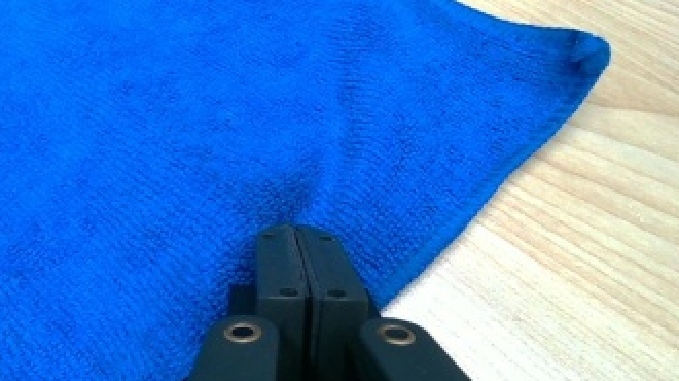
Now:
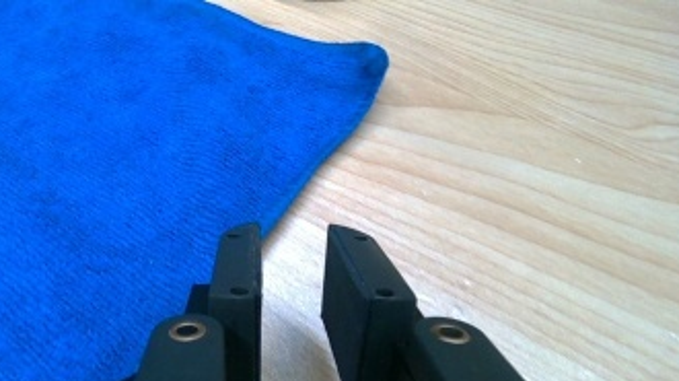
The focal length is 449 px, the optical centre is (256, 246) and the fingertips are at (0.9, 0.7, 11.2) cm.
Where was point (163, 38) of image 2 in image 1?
out of view
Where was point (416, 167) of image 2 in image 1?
[630, 186]
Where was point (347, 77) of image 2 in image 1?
[540, 70]
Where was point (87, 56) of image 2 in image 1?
[235, 7]
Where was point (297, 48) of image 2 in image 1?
[477, 25]
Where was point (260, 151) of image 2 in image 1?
[435, 149]
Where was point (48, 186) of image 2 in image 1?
[201, 141]
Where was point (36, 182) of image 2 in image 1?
[188, 135]
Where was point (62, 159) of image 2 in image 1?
[215, 120]
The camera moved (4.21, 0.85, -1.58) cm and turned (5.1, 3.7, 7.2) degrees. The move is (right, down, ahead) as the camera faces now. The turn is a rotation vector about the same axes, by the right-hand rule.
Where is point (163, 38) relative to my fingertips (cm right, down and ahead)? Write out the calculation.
Match in image 1: out of view, so can't triangulate
Estimated depth ≈ 19.0 cm
Right of the camera = (x - centre x) × depth / focal length = (163 - 256) × 19.0 / 449 = -3.9 cm
Down from the camera = (y - centre y) × depth / focal length = (38 - 246) × 19.0 / 449 = -8.8 cm
Offset = (right, down, depth) - fingertips = (-3.9, -8.8, 19.0) - (0.9, 0.7, 11.2) = (-4.8, -9.5, 7.8) cm
If I closed now, would that point be between the fingertips? no
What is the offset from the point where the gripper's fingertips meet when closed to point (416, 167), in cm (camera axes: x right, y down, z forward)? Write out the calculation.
Match in image 1: (630, 186)
Lens distortion: small
With the camera's turn undone = (630, 186) rotated by (-5.1, -3.7, -7.2) degrees = (572, 186)
Parallax in x = 572 - 416 = 156 px
Pixels from centre = 572 - 256 = 316 px
Depth = (focal length × move right - pixels from centre × move ahead) / parallax = (449 × 4.21 - 316 × (-1.58)) / 156 = (1890.29 - (-499.28)) / 156 = 2389.57 / 156 = 15.3 cm
Right of the camera = (x - centre x) × depth / focal length = (416 - 256) × 15.3 / 449 = 5.5 cm
Down from the camera = (y - centre y) × depth / focal length = (167 - 246) × 15.3 / 449 = -2.7 cm
Offset = (right, down, depth) - fingertips = (5.5, -2.7, 15.3) - (0.9, 0.7, 11.2) = (4.6, -3.4, 4.1) cm
If I closed now, would that point be between the fingertips? no
